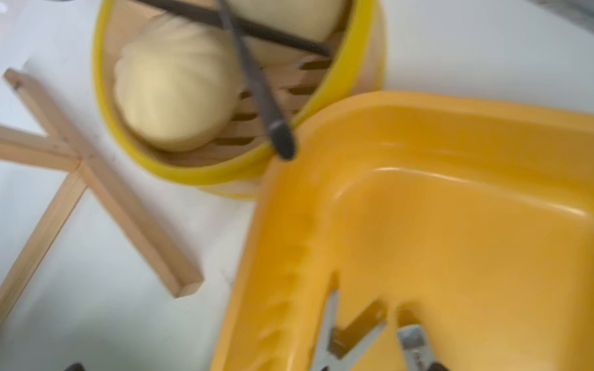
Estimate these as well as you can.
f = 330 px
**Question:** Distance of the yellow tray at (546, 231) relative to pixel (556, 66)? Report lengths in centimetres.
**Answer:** About 7.3 centimetres, straight-line.

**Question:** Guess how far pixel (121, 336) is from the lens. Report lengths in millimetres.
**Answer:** 228 millimetres, roughly.

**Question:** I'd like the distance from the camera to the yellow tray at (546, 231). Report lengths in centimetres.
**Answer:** It's 16.8 centimetres away.

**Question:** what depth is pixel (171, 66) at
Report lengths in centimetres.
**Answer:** Approximately 16.4 centimetres.

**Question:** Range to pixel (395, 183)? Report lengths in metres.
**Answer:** About 0.187 metres.

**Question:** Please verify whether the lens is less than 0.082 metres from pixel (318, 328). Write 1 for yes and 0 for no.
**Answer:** 0

